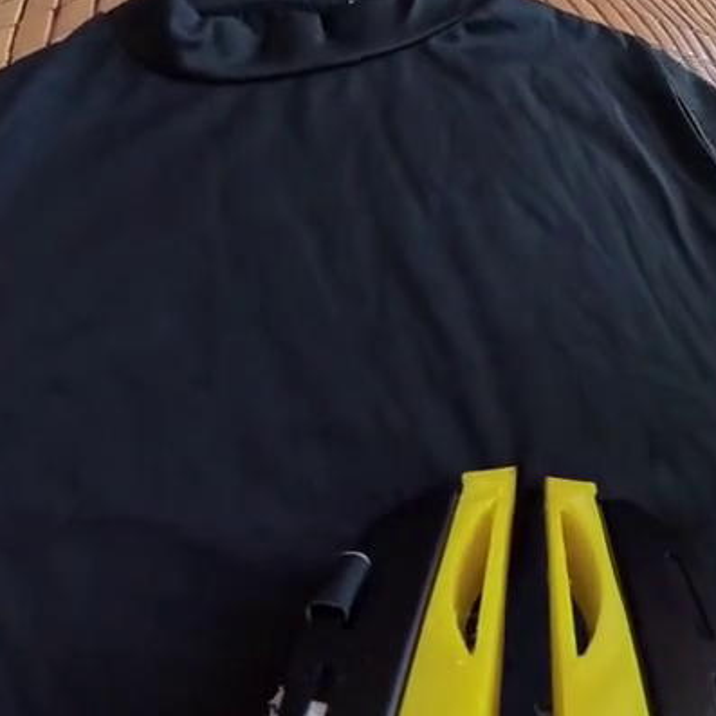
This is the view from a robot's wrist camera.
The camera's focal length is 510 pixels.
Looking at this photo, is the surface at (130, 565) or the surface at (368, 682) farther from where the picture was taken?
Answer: My answer is the surface at (130, 565).
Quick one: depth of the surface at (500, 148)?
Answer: Maybe 21.9cm.
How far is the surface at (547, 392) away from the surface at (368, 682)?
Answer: approx 13.4cm
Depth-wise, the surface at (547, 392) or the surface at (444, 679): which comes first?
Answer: Closer: the surface at (444, 679)
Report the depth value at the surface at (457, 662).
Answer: It's roughly 6.8cm from the lens.
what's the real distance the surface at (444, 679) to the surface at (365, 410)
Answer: About 10.5cm apart.
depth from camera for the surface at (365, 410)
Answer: The depth is 16.6cm.
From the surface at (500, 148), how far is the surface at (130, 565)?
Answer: Around 21.3cm, point to point.
